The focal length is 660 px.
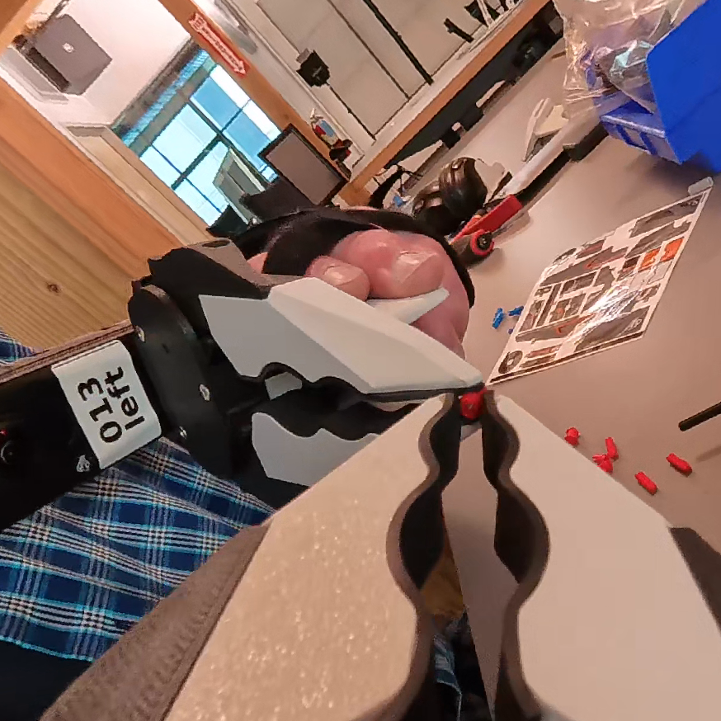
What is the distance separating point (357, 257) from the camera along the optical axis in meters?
0.22

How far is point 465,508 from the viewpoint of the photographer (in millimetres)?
406

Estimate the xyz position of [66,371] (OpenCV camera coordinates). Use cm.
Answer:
(-9.7, 0.7, 24.6)

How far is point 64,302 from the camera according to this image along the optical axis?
0.75 m

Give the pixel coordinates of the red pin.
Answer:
(472, 402)

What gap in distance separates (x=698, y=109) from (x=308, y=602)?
492 mm

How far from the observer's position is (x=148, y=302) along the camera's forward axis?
0.24 m

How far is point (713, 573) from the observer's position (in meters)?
0.08

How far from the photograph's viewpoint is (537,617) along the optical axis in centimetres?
7.4

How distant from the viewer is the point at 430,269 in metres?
0.21

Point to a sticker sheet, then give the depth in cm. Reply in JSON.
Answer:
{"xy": [610, 288], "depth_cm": 48.0}

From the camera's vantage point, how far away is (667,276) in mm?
426

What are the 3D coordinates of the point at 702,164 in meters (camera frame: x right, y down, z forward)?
(0.254, -0.141, 0.482)
